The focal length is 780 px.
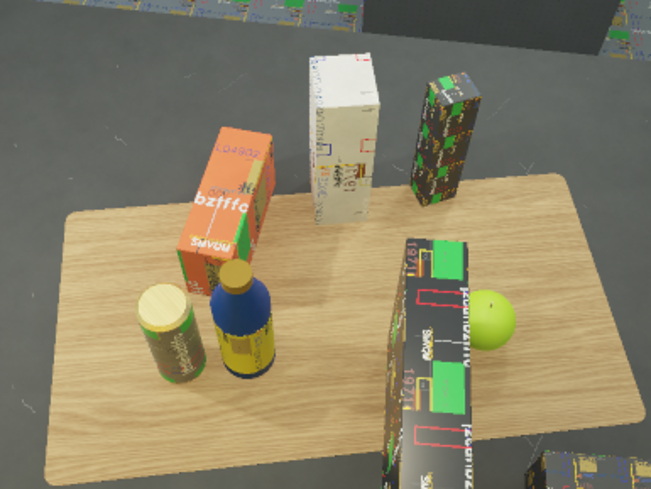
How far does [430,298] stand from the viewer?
66.1 centimetres

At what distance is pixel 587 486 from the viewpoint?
0.706 m

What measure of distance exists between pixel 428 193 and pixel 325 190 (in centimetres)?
13.7

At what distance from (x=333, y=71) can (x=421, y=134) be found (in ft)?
0.481

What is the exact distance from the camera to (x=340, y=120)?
791 mm

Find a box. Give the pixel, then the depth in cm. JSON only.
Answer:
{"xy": [443, 137], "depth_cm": 85.7}

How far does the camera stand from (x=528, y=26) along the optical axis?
202.3cm

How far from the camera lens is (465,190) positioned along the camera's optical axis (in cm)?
98.0

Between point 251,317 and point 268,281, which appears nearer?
point 251,317

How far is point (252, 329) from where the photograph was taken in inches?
29.29

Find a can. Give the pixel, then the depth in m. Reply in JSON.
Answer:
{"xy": [171, 332], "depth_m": 0.731}

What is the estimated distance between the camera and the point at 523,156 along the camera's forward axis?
1.012 metres

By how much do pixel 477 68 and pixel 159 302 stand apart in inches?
23.65

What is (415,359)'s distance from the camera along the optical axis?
63.1 cm

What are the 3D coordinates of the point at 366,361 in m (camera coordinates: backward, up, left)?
(-0.853, -0.128, -0.045)

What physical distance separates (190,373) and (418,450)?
312mm

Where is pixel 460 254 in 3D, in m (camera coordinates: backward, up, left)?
(-0.685, -0.009, -0.120)
